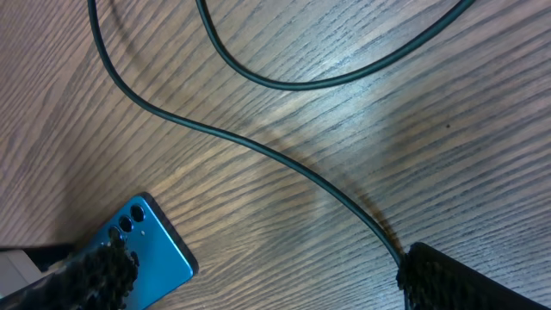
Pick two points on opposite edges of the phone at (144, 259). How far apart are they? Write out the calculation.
True size ≈ 7.3 cm
Edge pixels: (113, 217), (169, 292)
Size in pixels = √((169 - 113)² + (292 - 217)²) = 94 px
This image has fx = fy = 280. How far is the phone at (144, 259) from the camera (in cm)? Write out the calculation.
Depth = focal length · true size / size in pixels = 280 · 7.3 / 94 = 21.7 cm
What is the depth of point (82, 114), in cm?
22.3
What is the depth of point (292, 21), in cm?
15.3
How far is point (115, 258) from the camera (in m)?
0.083
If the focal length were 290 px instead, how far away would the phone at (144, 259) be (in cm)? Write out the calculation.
Depth = focal length · true size / size in pixels = 290 · 7.3 / 94 = 22.5 cm
